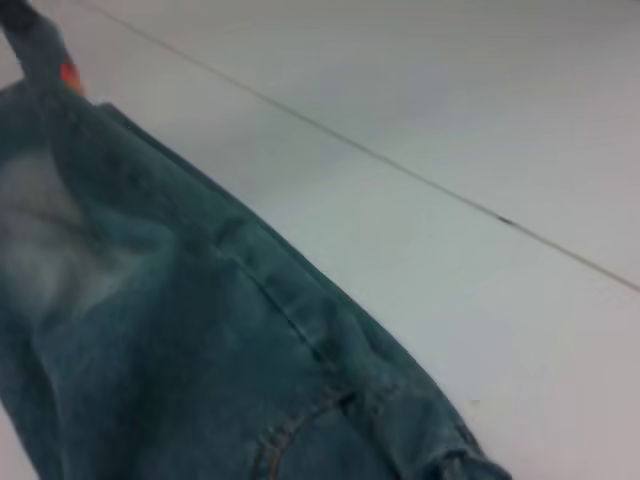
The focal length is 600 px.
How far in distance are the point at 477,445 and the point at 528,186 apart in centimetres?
23.9

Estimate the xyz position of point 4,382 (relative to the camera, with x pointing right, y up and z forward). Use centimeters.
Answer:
(-16.0, -7.0, 30.3)

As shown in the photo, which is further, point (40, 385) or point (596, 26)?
point (596, 26)

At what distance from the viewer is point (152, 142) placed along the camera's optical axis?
1.601 feet

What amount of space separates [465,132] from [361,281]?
21.6 centimetres

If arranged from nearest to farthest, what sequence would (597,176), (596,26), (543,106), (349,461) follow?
(349,461)
(597,176)
(543,106)
(596,26)

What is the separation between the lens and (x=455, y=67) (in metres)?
0.631

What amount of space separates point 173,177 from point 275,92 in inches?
7.52

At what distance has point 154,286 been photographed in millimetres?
341

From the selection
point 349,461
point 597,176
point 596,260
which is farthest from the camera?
point 597,176

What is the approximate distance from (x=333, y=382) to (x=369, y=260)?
4.22 inches

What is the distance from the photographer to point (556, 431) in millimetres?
289

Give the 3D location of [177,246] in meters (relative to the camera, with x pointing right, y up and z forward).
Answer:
(-0.091, -0.003, 0.369)

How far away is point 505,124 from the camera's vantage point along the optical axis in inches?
21.04

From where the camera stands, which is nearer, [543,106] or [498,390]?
[498,390]

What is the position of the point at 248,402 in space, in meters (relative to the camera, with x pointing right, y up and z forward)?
(-0.037, -0.076, 0.289)

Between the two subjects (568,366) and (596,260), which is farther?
(596,260)

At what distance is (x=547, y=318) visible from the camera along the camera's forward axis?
1.143 feet

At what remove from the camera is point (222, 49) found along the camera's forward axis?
0.654 meters

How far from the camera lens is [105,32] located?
0.703 metres

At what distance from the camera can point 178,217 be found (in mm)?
390

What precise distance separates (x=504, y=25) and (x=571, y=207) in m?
0.379

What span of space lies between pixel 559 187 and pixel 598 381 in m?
0.185
